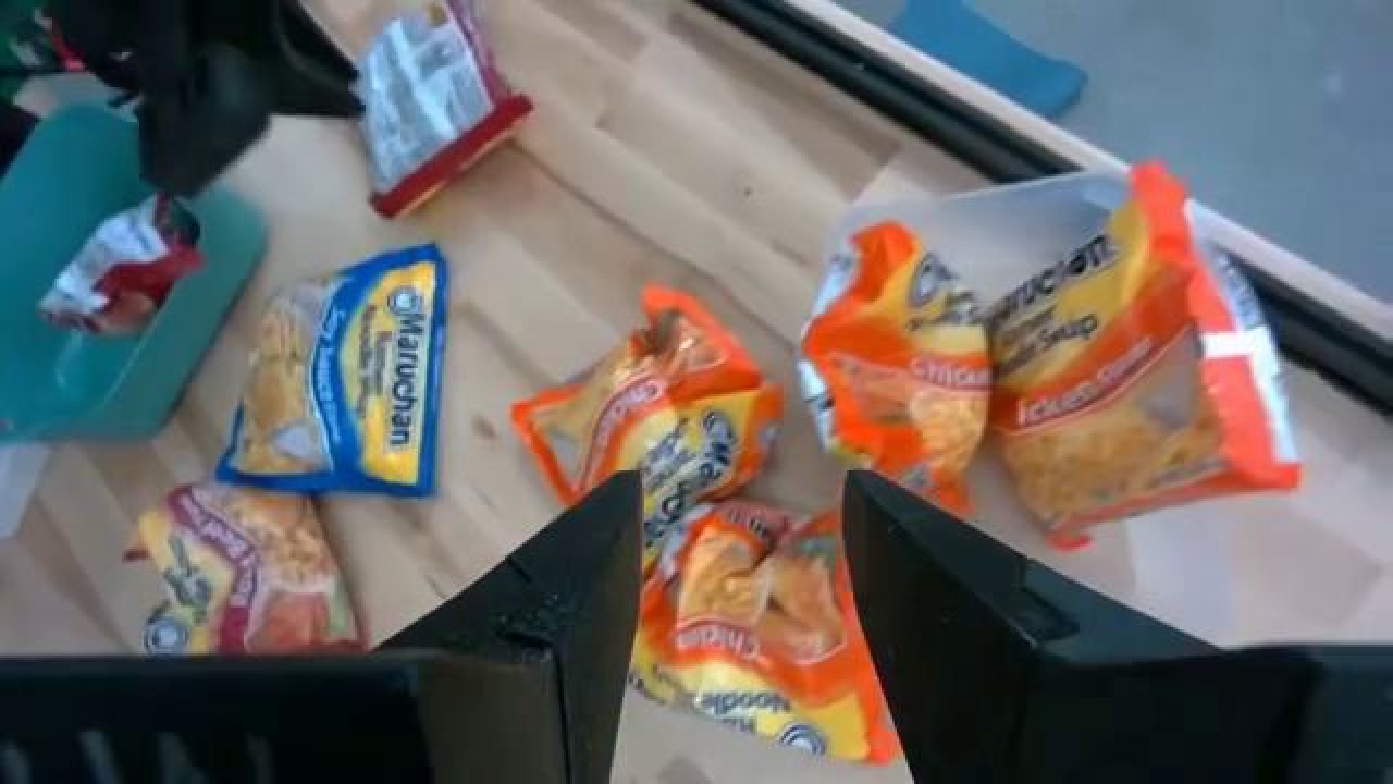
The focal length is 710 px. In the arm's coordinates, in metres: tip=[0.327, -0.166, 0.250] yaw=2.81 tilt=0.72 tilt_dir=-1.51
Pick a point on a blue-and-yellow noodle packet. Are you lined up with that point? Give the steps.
Blue-and-yellow noodle packet: pixel (340, 395)
Spot straight below the gripper: (879, 575)
Gap right in the image ≈ -0.287 m
Gap up in the image ≈ 0.101 m
Image right, in the arm's axes = (cos(yaw), sin(yaw)) = (cos(2.81), sin(2.81)) = (-0.946, 0.326)
Image up, in the arm's axes = (-sin(yaw), cos(yaw)) = (-0.326, -0.946)
Move = gap right × image right + gap up × image up = -0.287 × (-0.946, 0.326) + 0.101 × (-0.326, -0.946) = (0.239, -0.189) m
Goal = tip + move = (0.327, -0.166) + (0.239, -0.189) = (0.566, -0.355) m
Length of the move = √(0.239² + (-0.189)²) = 0.305 m
Lined up (within 0.02 m)? 0.305 ≥ 0.02, so no
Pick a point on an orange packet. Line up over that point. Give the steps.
Orange packet: pixel (893, 369)
Spot straight below the gripper: (879, 575)
Gap right in the image ≈ 0.017 m
Gap up in the image ≈ 0.077 m
Image right, in the arm's axes = (cos(yaw), sin(yaw)) = (cos(2.81), sin(2.81)) = (-0.946, 0.326)
Image up, in the arm's axes = (-sin(yaw), cos(yaw)) = (-0.326, -0.946)
Move = gap right × image right + gap up × image up = 0.017 × (-0.946, 0.326) + 0.077 × (-0.326, -0.946) = (-0.041, -0.067) m
Goal = tip + move = (0.327, -0.166) + (-0.041, -0.067) = (0.286, -0.233) m
Length of the move = √((-0.041)² + (-0.067)²) = 0.079 m
Lined up before the move (within 0.02 m)? 0.079 ≥ 0.02, so no
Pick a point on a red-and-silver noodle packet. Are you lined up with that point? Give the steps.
Red-and-silver noodle packet: pixel (447, 109)
Spot straight below the gripper: (879, 575)
Gap right in the image ≈ -0.221 m
Gap up in the image ≈ 0.264 m
Image right, in the arm's axes = (cos(yaw), sin(yaw)) = (cos(2.81), sin(2.81)) = (-0.946, 0.326)
Image up, in the arm's axes = (-sin(yaw), cos(yaw)) = (-0.326, -0.946)
Move = gap right × image right + gap up × image up = -0.221 × (-0.946, 0.326) + 0.264 × (-0.326, -0.946) = (0.123, -0.322) m
Goal = tip + move = (0.327, -0.166) + (0.123, -0.322) = (0.450, -0.488) m
Length of the move = √(0.123² + (-0.322)²) = 0.345 m
Lined up (within 0.02 m)? 0.345 ≥ 0.02, so no
